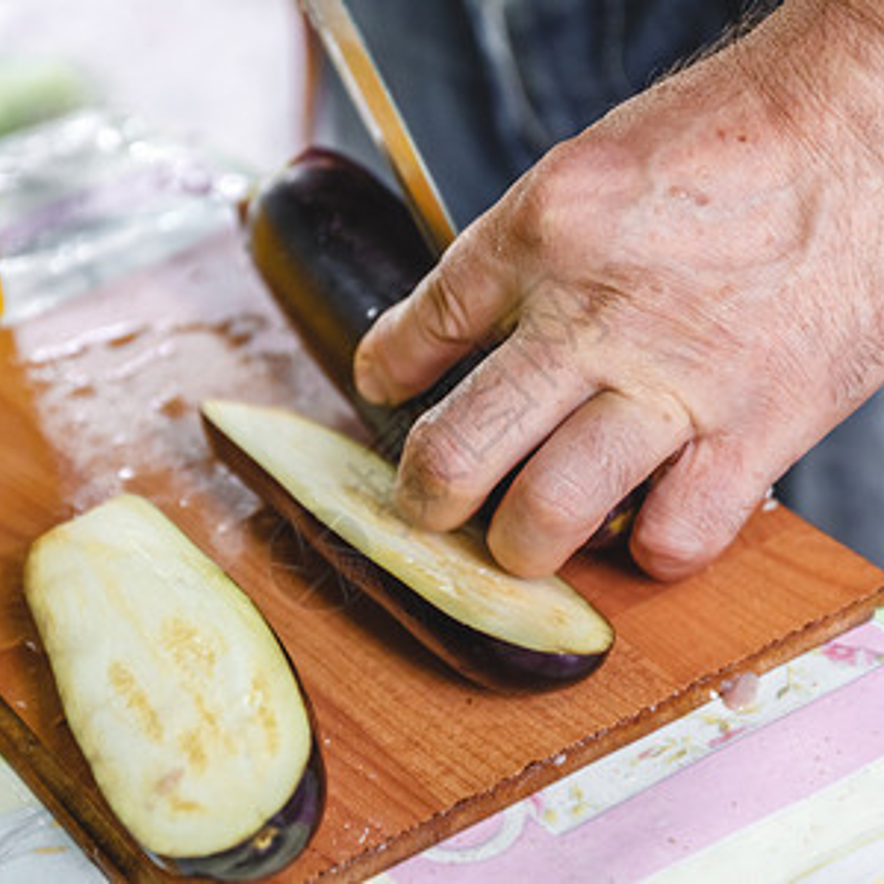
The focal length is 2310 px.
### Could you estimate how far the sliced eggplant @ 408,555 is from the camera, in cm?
53.8 cm

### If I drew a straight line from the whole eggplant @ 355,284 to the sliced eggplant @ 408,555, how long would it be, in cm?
10.4 cm

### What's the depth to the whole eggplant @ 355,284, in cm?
61.5 cm

